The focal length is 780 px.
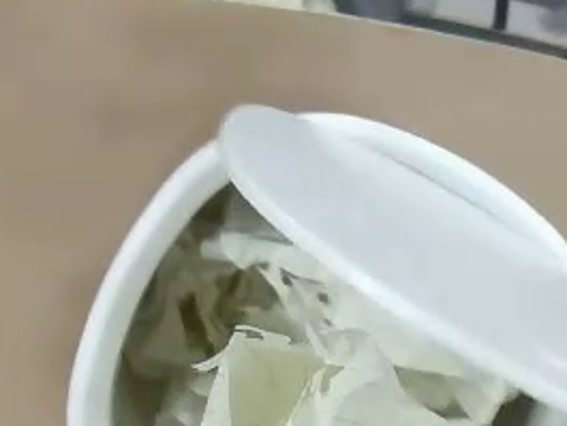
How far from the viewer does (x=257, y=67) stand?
1.029 feet

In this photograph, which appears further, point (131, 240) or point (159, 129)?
point (159, 129)

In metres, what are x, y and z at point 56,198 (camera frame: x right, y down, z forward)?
(-0.092, -0.008, 0.307)

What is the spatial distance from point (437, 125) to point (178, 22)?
0.115m

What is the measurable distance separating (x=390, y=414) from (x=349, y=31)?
0.696ft

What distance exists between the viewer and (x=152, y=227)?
6.87 inches

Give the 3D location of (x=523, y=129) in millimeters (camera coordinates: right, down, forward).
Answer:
(103, -38, 328)

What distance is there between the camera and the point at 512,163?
1.075 feet

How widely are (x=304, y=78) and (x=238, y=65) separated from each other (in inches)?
1.08

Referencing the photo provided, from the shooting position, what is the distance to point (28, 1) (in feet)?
0.993

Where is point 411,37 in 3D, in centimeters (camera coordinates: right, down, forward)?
(5.2, -7.5, 32.0)

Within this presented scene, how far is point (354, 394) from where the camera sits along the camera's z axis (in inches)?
5.33

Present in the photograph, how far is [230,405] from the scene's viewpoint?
13.9 cm

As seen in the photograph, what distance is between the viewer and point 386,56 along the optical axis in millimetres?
319

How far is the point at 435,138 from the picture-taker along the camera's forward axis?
1.062 ft

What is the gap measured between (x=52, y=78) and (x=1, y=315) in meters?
0.098

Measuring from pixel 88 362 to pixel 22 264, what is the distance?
0.480 feet

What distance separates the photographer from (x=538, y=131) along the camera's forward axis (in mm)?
328

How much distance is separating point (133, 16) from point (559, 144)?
190 mm
